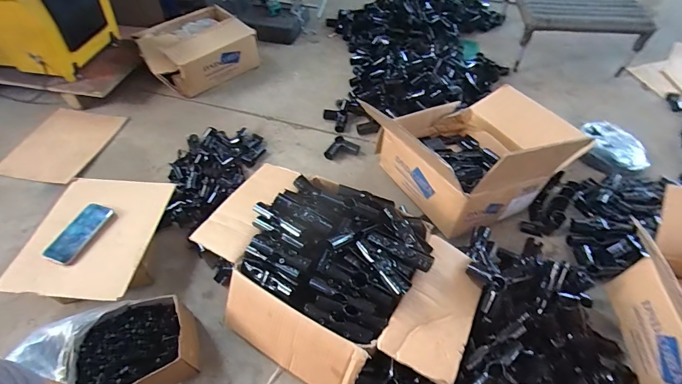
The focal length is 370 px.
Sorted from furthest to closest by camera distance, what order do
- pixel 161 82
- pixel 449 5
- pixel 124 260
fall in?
1. pixel 449 5
2. pixel 161 82
3. pixel 124 260

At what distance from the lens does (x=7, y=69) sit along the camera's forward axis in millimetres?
1300

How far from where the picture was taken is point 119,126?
119.7cm

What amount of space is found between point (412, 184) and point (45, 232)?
84.7 cm

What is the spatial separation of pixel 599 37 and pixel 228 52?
52.22 inches

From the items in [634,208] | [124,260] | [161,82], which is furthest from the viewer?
[161,82]

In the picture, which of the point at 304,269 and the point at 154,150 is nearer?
the point at 304,269

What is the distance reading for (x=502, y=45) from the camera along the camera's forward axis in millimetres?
1450

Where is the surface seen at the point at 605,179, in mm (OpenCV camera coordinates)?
(728, -35, 1004)

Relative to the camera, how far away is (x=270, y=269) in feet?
2.327

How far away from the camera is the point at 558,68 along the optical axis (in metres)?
1.397

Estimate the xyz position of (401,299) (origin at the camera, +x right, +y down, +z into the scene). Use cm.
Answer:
(11.2, 19.8, 67.3)

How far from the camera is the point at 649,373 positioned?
27.19 inches

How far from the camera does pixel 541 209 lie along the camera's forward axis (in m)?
0.965

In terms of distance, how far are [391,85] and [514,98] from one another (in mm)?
371

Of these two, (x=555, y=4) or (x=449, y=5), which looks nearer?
(x=555, y=4)

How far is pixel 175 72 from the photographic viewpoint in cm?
120.3

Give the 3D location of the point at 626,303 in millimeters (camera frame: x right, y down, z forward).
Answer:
(591, 231, 758)

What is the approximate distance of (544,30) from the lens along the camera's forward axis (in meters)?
1.303

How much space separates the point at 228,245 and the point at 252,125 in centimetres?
54.1

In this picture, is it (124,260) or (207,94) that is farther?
(207,94)

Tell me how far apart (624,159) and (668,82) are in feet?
1.996

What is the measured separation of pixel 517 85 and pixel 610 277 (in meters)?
0.863
